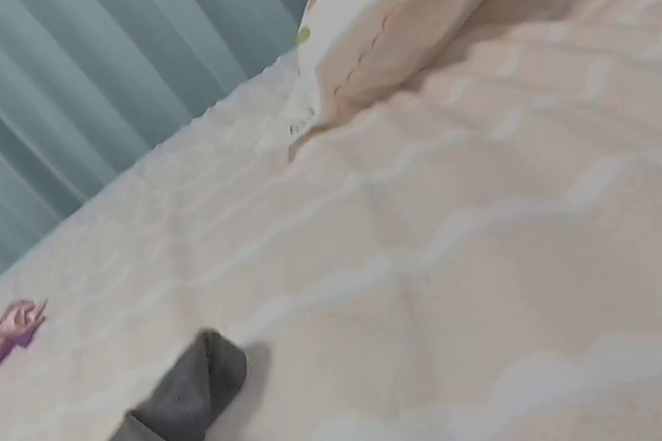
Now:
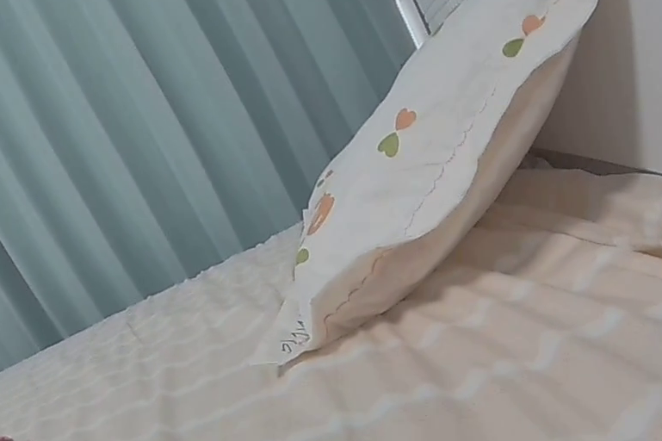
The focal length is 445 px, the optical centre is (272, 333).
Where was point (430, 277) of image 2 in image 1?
[452, 40]
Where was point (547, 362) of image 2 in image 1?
[598, 88]
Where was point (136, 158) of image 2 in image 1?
[122, 6]
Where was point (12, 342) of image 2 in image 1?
[33, 222]
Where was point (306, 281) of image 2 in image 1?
[308, 56]
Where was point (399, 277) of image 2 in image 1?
[415, 36]
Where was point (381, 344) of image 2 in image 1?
[401, 107]
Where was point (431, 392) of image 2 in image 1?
[463, 134]
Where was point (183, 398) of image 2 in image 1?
[192, 210]
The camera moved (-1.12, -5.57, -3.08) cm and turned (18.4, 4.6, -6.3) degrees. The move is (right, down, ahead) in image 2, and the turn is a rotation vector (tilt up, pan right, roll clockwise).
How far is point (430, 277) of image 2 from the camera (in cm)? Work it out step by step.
In image 1: (452, 40)
Lens distortion: too large to triangulate
Estimated depth ≈ 38.8 cm
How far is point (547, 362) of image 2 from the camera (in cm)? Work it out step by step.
In image 1: (598, 88)
Lens distortion: too large to triangulate
Estimated depth ≈ 23.2 cm
